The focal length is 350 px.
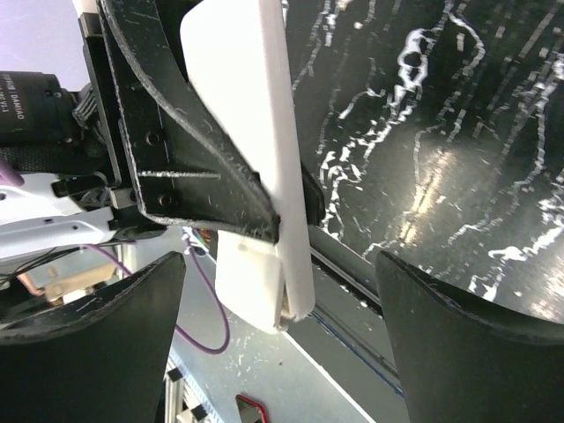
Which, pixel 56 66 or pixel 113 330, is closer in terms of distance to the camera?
pixel 113 330

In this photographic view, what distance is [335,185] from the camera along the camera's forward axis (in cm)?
35.0

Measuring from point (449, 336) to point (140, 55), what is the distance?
0.148m

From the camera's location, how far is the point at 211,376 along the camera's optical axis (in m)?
0.670

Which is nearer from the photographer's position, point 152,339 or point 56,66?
point 152,339

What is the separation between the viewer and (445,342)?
86 millimetres

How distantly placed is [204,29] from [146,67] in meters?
0.029

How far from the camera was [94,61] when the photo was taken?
0.514 feet

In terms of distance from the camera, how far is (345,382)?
39.3 cm

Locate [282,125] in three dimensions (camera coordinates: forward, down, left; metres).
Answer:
(0.123, -0.032, 0.001)

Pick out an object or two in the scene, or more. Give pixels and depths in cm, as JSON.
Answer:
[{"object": "glossy table", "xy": [458, 167], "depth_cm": 26.0}]

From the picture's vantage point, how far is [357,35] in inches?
11.70

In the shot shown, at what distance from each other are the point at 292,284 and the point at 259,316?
2.2cm

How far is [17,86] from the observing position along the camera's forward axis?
0.191 meters

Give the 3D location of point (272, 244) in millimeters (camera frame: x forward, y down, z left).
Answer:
(138, 12, 5)

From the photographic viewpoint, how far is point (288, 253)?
0.445 ft

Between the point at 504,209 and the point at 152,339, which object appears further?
the point at 504,209

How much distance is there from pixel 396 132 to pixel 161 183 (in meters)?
0.204
